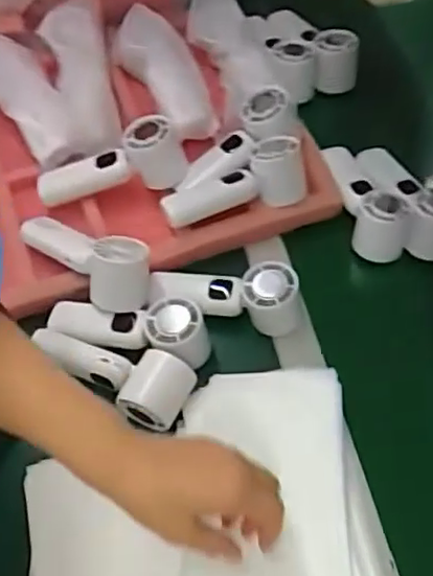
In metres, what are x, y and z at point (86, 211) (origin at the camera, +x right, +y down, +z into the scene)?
(-0.139, -0.081, 0.713)

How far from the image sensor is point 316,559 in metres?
0.51

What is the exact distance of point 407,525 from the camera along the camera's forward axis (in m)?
0.56

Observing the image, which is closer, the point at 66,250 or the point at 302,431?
the point at 302,431

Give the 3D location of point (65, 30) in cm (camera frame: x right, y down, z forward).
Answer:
(-17.0, -28.9, 77.0)

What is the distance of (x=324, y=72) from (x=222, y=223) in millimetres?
272

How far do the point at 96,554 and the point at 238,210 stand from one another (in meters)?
0.36

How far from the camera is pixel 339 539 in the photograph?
521mm

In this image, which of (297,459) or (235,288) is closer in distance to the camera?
(297,459)

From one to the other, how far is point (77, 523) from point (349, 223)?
1.350 feet

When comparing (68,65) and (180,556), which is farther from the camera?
(68,65)

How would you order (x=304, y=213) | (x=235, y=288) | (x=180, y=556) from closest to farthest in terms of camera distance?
(x=180, y=556) < (x=235, y=288) < (x=304, y=213)

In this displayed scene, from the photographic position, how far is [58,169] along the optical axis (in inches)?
27.85

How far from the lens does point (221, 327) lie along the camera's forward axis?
2.102 ft

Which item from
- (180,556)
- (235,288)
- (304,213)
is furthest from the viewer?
(304,213)

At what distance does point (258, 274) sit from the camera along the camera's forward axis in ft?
2.05

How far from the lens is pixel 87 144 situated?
2.320 ft

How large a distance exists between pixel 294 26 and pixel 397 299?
1.362 feet

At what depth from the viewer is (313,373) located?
590 mm

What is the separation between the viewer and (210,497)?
0.42 metres

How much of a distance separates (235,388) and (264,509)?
0.17 meters

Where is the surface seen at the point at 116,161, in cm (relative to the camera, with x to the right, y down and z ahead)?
(-10.3, -13.0, 69.4)

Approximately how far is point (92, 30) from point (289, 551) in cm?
59.0
